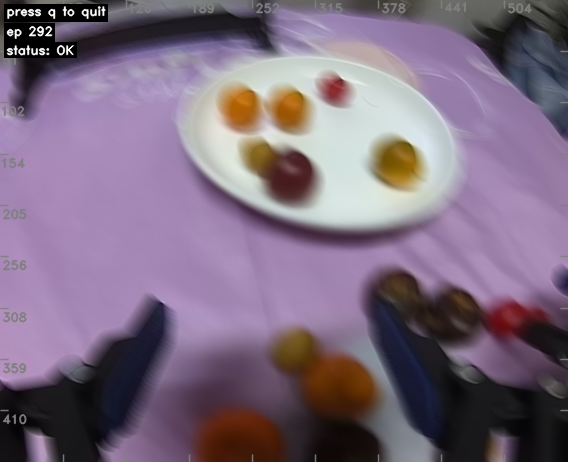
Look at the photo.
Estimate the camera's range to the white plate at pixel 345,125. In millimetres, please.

Approximately 320 mm

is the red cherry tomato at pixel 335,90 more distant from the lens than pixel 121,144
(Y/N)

Y

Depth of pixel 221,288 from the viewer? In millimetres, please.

Approximately 214 mm

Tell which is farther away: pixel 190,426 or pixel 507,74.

Pixel 507,74

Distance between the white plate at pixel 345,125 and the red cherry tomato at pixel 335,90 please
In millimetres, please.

Approximately 43 mm

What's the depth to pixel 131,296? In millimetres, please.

Approximately 202 mm

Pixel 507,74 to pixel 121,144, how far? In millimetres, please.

Approximately 1159 mm

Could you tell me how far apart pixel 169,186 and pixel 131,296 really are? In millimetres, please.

Approximately 98 mm

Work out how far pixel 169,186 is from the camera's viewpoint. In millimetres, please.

Approximately 257 mm

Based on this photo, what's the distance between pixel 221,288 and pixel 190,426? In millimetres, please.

Approximately 93 mm

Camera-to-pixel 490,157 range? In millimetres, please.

Approximately 317 mm

